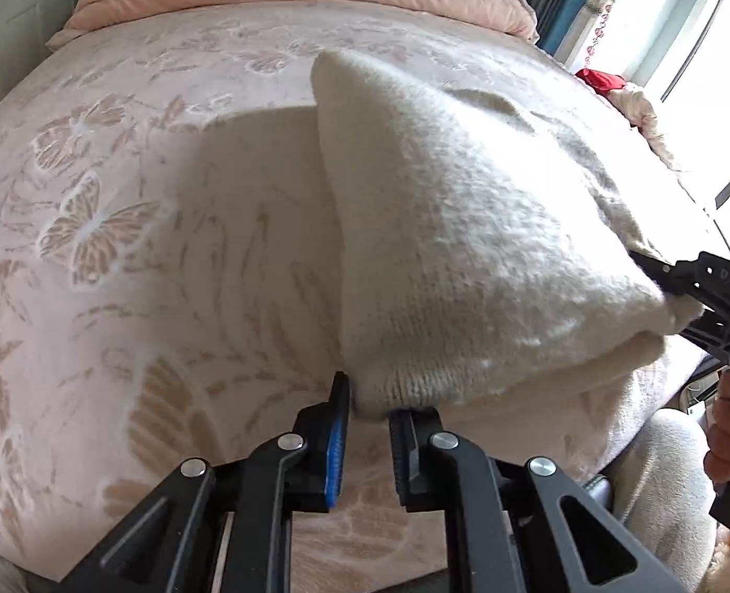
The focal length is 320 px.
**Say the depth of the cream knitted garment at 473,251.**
about 9.7 centimetres

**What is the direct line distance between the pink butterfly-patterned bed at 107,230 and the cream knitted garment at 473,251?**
about 20.0 centimetres

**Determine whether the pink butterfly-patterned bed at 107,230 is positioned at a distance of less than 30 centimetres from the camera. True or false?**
true

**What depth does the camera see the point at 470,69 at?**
about 42.8 centimetres

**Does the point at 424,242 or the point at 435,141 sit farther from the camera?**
the point at 435,141

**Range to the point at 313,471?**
about 6.9 centimetres

